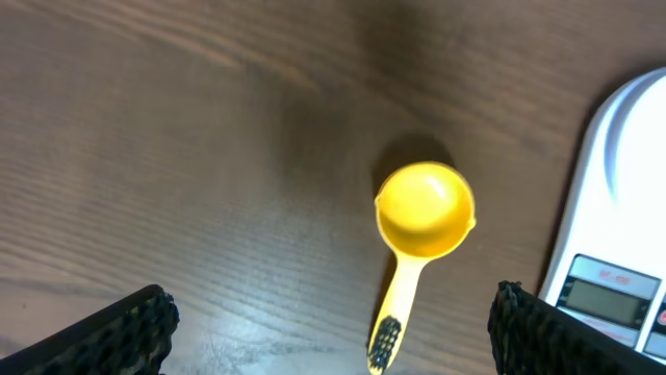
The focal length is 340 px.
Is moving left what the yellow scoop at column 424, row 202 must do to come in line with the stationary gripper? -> Yes
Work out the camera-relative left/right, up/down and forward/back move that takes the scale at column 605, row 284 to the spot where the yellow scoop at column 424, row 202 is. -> Left by 12.7 cm, then up by 5.8 cm, then forward by 1.1 cm
